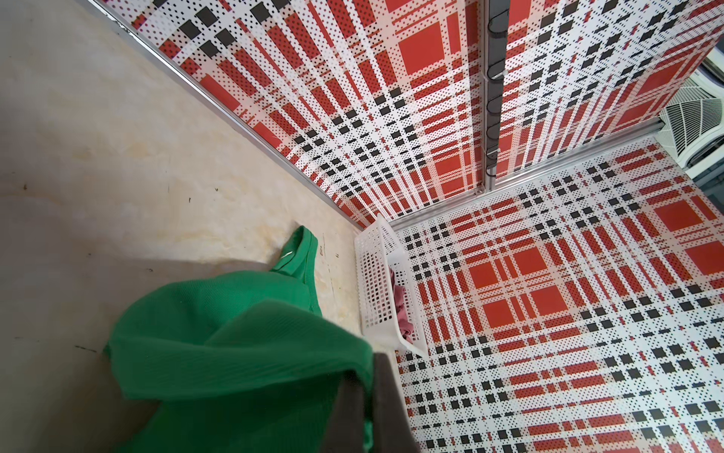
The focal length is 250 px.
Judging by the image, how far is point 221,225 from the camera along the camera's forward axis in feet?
1.140

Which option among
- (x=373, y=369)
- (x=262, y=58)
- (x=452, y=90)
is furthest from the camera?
(x=452, y=90)

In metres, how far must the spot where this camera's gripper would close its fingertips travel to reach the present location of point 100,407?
0.234

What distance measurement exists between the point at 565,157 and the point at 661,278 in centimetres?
38.9

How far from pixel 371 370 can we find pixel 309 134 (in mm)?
570

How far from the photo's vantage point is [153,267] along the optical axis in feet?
0.832

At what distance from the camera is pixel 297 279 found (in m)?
0.417

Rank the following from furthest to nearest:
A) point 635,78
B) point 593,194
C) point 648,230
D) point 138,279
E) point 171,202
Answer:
point 593,194
point 648,230
point 635,78
point 171,202
point 138,279

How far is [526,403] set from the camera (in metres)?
0.691

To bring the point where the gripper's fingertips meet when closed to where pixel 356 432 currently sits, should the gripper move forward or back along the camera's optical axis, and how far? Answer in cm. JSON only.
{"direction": "back", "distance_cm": 3.4}

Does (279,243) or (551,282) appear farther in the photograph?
(551,282)

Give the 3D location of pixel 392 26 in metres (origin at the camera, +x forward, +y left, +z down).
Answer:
(0.411, -0.041, -0.298)

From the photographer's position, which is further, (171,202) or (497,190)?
(497,190)

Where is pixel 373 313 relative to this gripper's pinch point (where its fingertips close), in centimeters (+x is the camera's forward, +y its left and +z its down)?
(53.1, -1.7, 15.4)

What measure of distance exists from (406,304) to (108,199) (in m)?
0.751

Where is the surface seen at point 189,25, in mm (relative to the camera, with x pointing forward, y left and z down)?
(367, 257, -267)

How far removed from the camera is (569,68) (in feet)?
1.742

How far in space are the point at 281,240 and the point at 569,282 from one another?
2.631 ft

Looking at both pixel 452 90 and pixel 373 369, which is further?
pixel 452 90

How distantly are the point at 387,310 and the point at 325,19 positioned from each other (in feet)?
1.763

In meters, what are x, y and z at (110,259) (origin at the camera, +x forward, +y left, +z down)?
(0.224, 0.227, 0.029)

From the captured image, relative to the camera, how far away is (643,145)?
0.768 m

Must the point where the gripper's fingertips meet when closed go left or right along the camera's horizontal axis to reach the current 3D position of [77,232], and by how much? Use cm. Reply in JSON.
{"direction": "left", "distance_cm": 23.9}

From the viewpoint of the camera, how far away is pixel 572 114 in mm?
661

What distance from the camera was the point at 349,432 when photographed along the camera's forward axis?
0.060m

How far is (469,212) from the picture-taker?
3.000 ft

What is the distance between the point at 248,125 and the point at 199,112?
5.74 inches
